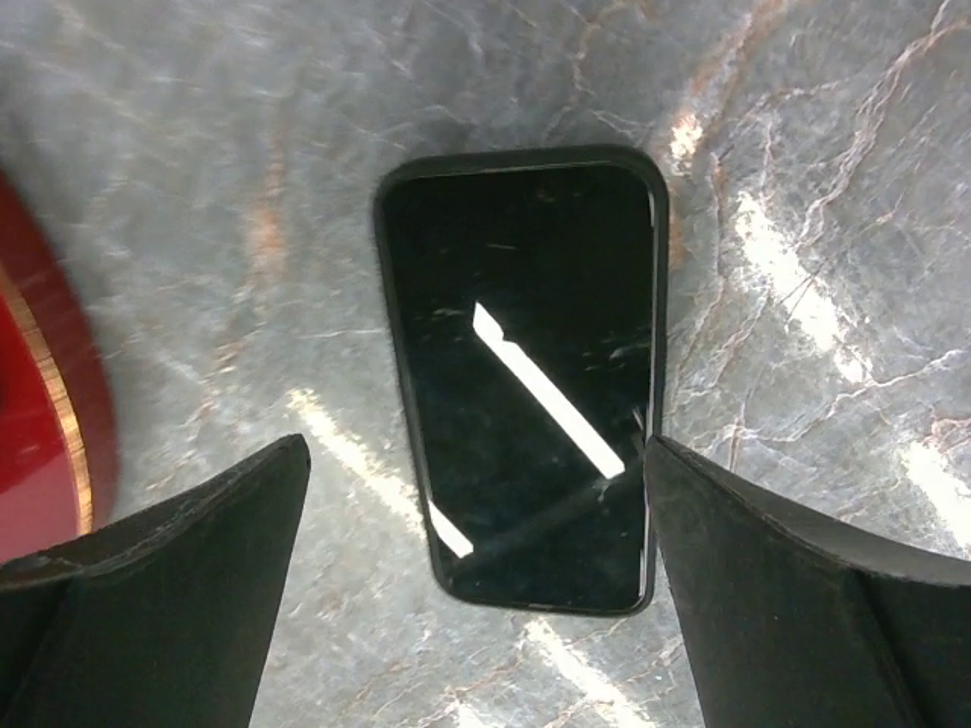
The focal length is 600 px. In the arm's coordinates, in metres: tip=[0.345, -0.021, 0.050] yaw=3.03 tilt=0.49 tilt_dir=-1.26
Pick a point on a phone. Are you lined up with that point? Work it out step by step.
Phone: pixel (524, 258)
Spot straight below the gripper: (495, 399)
Gap right in the image ≈ 0.007 m
Gap up in the image ≈ 0.042 m
Image right, in the arm's axes = (cos(yaw), sin(yaw)) = (cos(3.03), sin(3.03)) = (-0.994, 0.111)
Image up, in the arm's axes = (-sin(yaw), cos(yaw)) = (-0.111, -0.994)
Move = gap right * image right + gap up * image up = 0.007 * (-0.994, 0.111) + 0.042 * (-0.111, -0.994) = (-0.012, -0.041) m
Target = tip + move = (0.345, -0.021) + (-0.012, -0.041) = (0.333, -0.062) m
Length of the move = sqrt((-0.012)^2 + (-0.041)^2) = 0.043 m
Lined up (within 0.02 m)? 0.043 >= 0.02, so no
